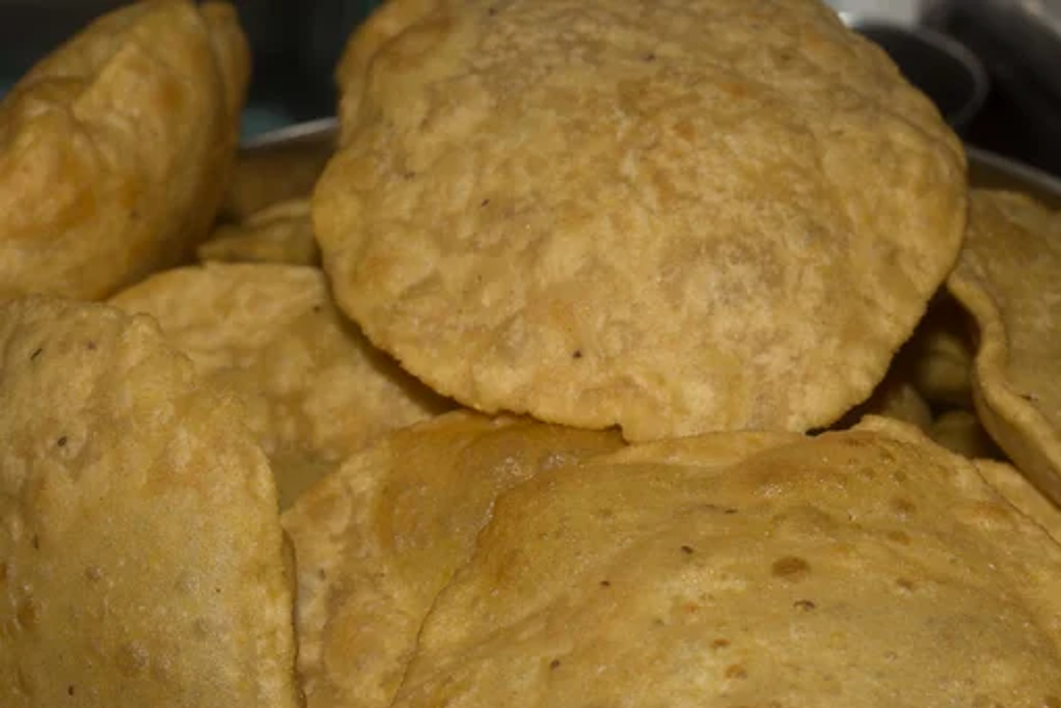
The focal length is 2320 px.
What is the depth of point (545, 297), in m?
0.47
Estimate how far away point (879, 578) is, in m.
0.43
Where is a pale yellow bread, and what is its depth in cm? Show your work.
Pixel: (285, 360)
Endpoints: (152, 277), (385, 430)
Apparent size = sqrt((385 - 152)^2 + (430 - 277)^2) = 279 px
Physical size: about 6.1 cm
Depth = focal length * physical size / apparent size = 2320 * 6.1 / 279 = 50.7 cm
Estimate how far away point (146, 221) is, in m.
0.50
